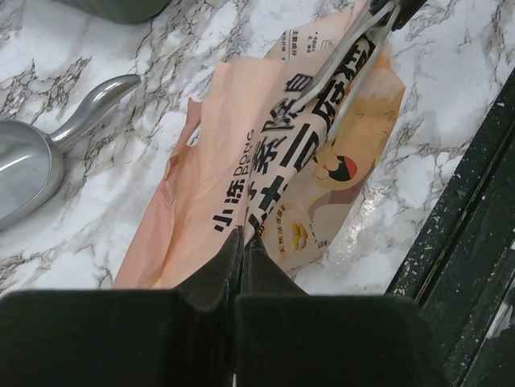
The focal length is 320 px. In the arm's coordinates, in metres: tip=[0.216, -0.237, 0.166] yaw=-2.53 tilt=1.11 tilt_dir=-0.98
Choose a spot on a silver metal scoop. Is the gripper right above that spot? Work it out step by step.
Silver metal scoop: pixel (30, 156)
Spot straight below the gripper: (248, 255)
Offset right in the picture ≈ -0.211 m
Offset up in the picture ≈ 0.092 m
Picture right, in the arm's axes = (cos(yaw), sin(yaw)) = (cos(-2.53), sin(-2.53)) = (-0.819, -0.574)
Picture up, in the arm's axes = (-sin(yaw), cos(yaw)) = (0.574, -0.819)
Move = offset right × picture right + offset up × picture up = -0.211 × (-0.819, -0.574) + 0.092 × (0.574, -0.819) = (0.226, 0.046) m
New position = tip + move = (0.216, -0.237) + (0.226, 0.046) = (0.442, -0.191) m
Distance to move = √(0.226² + 0.046²) = 0.231 m
Lined up (within 0.02 m)? 0.231 ≥ 0.02, so no
